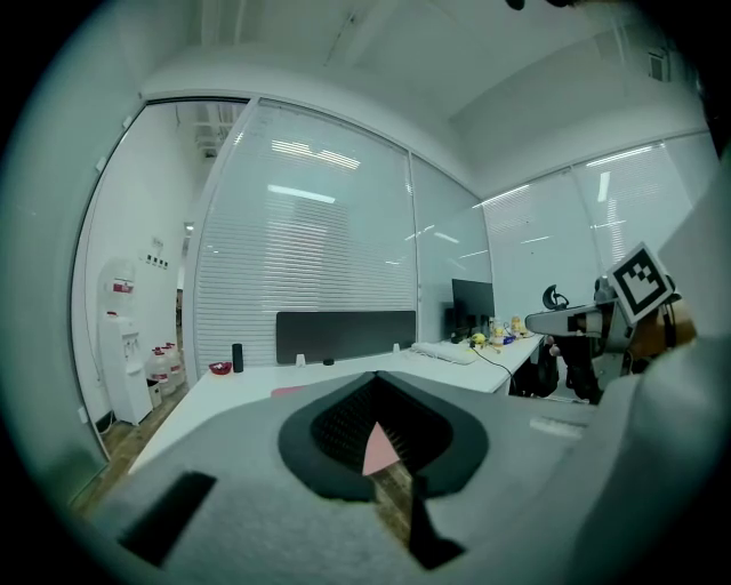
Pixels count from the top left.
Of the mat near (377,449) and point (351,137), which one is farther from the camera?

point (351,137)

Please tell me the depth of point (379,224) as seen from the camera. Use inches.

40.9 in

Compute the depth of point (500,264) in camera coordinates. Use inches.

66.1 in

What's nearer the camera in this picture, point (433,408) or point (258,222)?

point (433,408)

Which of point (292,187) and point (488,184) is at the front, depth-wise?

point (292,187)

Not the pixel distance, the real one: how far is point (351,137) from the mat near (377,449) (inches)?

62.3 in

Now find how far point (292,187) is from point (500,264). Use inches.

82.6 in

